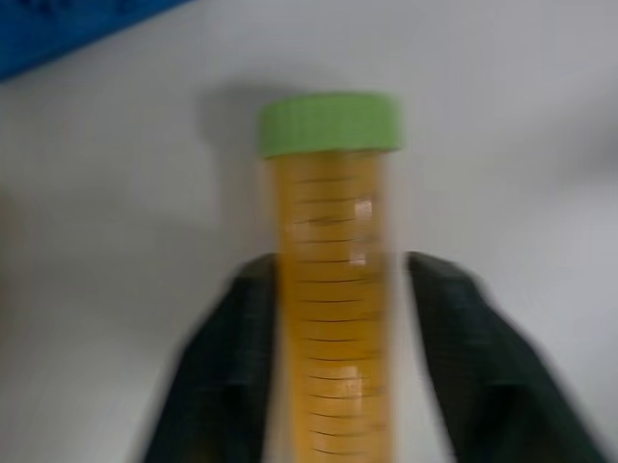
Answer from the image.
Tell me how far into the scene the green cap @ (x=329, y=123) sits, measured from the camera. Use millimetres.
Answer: 84mm
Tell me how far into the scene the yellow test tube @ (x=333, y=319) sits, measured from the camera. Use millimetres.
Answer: 94mm
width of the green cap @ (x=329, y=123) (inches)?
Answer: 0.5in
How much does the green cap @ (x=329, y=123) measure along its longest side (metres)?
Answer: 0.035m
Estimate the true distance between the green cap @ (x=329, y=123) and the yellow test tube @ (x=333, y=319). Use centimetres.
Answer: 4.7cm
